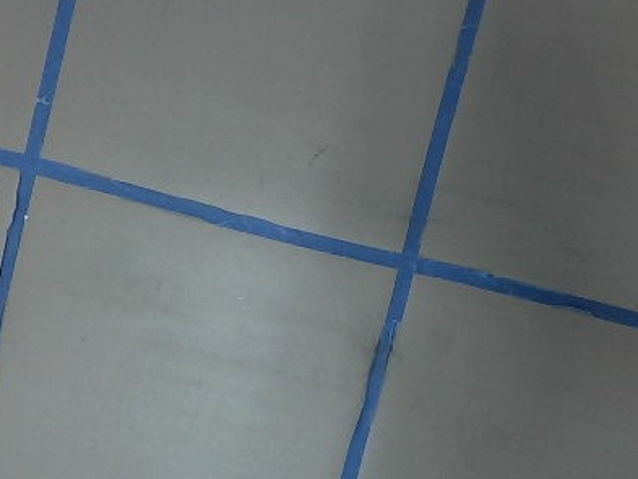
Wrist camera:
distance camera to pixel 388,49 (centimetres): 45
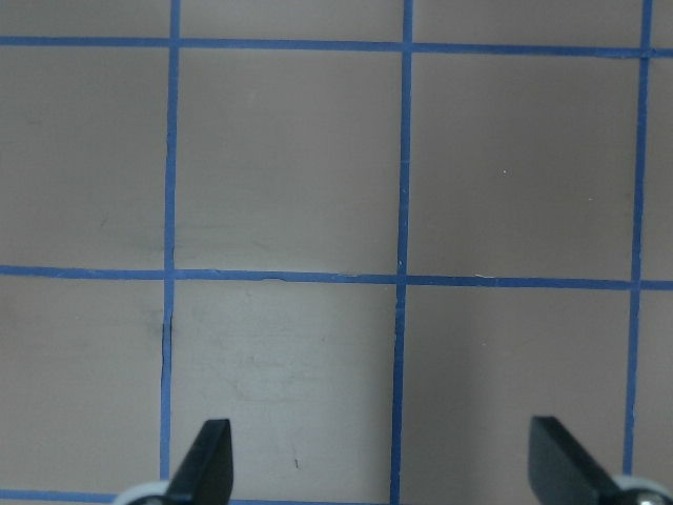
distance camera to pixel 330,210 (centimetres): 50
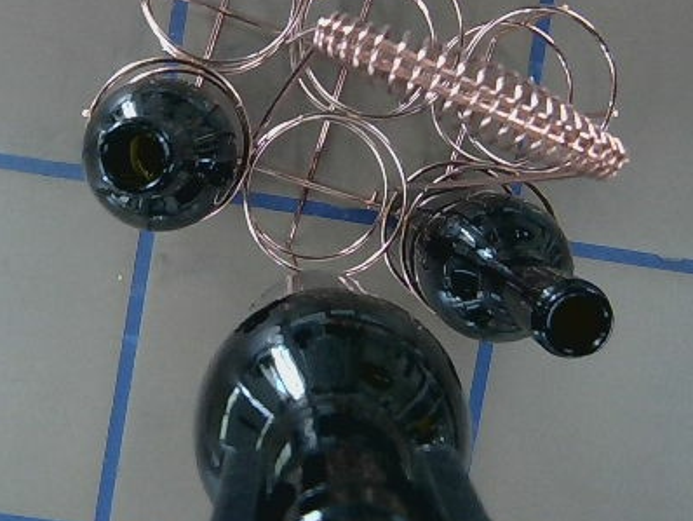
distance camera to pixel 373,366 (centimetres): 20
